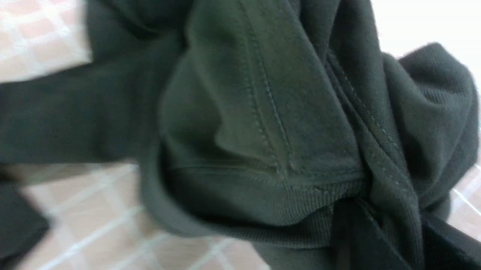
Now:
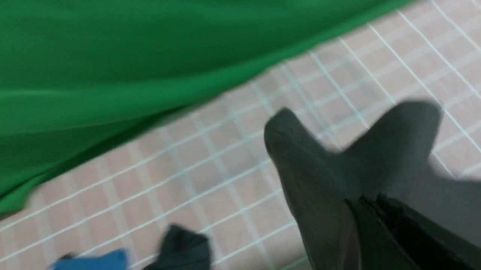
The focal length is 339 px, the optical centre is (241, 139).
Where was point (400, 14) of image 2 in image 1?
out of view
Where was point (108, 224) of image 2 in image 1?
out of view
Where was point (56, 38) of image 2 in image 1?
out of view
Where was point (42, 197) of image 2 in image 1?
out of view
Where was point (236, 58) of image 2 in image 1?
out of view
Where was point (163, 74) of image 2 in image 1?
out of view
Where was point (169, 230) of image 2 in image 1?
out of view
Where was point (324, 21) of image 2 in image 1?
out of view
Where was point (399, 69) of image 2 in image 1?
out of view
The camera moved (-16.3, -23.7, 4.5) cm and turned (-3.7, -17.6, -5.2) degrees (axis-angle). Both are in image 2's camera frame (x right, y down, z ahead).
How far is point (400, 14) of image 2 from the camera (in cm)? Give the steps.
In image 1: out of view, so can't triangulate
Depth by eye ≈ 46.0 cm
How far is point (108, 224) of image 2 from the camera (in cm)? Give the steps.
In image 1: out of view, so can't triangulate
Depth by eye ≈ 40.9 cm
